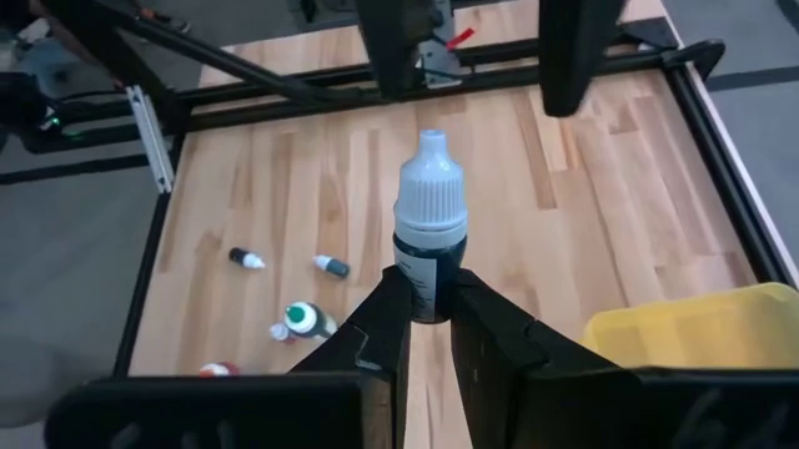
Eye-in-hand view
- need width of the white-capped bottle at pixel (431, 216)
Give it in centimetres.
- 1.6 centimetres
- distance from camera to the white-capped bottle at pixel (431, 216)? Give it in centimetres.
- 9.0 centimetres
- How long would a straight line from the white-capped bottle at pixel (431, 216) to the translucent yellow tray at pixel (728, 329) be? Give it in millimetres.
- 479 millimetres
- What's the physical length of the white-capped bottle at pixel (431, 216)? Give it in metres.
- 0.047 metres
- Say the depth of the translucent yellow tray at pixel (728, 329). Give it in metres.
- 0.413 metres
